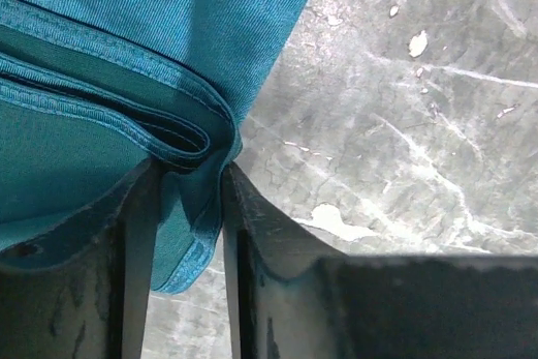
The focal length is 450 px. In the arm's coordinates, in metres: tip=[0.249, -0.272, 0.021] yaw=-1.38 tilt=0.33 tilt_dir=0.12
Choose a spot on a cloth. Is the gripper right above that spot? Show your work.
Cloth: pixel (33, 13)
Where the gripper would land: (189, 159)
Gap right in the image: about -0.043 m
Gap up in the image: about 0.051 m
Image right, in the arm's axes = (cos(yaw), sin(yaw)) = (cos(-1.38), sin(-1.38)) = (0.190, -0.982)
Image up, in the arm's axes = (-sin(yaw), cos(yaw)) = (0.982, 0.190)
Move = gap right * image right + gap up * image up = -0.043 * (0.190, -0.982) + 0.051 * (0.982, 0.190) = (0.042, 0.052) m
Target = tip + move = (0.249, -0.272) + (0.042, 0.052) = (0.291, -0.220) m
Distance to move = sqrt(0.042^2 + 0.052^2) = 0.067 m
Lined up (within 0.02 m)? 0.067 >= 0.02, so no
